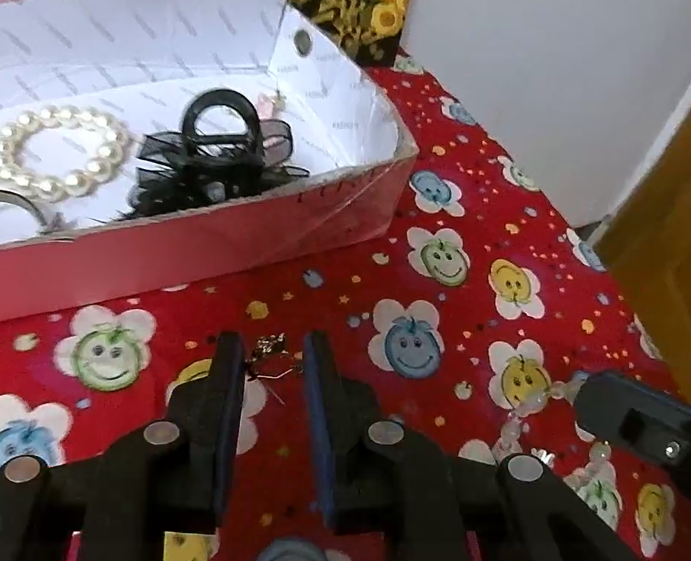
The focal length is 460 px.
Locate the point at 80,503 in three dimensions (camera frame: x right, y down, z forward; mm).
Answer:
(-45, 42, 64)

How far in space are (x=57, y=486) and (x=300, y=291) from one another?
0.160m

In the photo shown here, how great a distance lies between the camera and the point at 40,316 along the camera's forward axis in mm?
168

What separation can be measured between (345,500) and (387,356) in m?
0.141

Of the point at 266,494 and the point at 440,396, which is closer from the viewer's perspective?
the point at 266,494

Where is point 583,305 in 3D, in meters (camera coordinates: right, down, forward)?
(0.154, 0.020, 0.266)

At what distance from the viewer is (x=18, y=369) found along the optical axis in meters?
0.152

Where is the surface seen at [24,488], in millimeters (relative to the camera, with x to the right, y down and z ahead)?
(-52, 37, 57)

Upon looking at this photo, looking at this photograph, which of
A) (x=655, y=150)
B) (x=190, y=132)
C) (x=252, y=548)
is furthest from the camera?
(x=655, y=150)

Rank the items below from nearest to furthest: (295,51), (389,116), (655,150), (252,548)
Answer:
(252,548) → (389,116) → (295,51) → (655,150)

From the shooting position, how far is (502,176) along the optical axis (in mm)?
332

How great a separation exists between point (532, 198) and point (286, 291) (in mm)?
214

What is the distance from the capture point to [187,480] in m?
0.072

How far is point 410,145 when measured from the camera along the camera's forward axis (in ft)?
0.711

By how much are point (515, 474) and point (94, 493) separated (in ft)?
0.239

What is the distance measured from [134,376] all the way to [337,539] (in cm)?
10.4

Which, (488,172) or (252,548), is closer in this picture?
(252,548)

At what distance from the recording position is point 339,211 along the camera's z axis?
0.695ft

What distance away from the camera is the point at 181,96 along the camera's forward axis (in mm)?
286

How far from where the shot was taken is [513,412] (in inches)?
8.28

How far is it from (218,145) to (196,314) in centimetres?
7.6

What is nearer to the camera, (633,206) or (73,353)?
(73,353)

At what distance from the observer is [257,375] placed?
187mm
